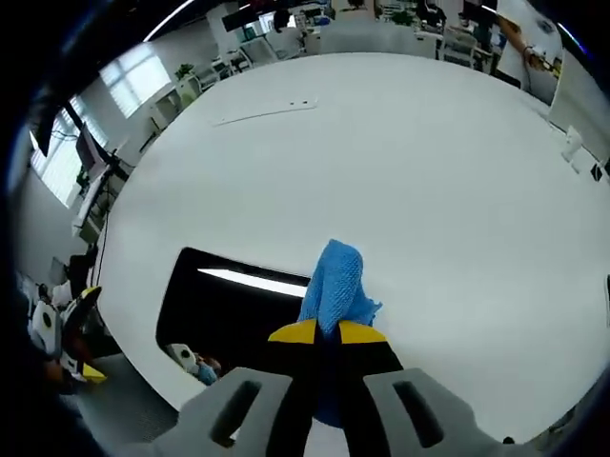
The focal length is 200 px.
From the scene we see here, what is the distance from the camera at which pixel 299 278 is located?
7.54 inches

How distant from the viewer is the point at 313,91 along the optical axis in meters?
0.416

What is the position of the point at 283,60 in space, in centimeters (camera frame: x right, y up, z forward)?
(-16.7, 89.7, 75.2)

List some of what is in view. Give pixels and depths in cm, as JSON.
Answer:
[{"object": "cloth", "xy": [335, 286], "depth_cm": 10.9}]

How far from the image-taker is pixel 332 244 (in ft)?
0.418

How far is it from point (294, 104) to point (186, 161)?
0.952ft

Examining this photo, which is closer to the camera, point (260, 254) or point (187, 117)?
point (260, 254)

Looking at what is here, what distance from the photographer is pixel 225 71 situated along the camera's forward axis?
223.3 centimetres

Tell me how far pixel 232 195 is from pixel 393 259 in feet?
0.782

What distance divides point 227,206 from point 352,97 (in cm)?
34.5

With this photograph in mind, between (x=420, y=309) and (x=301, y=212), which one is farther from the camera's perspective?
(x=301, y=212)

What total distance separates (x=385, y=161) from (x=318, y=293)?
0.211 metres

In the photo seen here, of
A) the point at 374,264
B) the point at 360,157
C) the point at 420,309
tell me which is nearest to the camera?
the point at 420,309

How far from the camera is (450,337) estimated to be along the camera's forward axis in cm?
13.7

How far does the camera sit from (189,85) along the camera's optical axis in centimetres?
217.7

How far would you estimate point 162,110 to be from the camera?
8.863 ft

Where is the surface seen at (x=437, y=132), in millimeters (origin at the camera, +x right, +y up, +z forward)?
(206, 168, 265)

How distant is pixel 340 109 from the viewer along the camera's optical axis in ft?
1.131
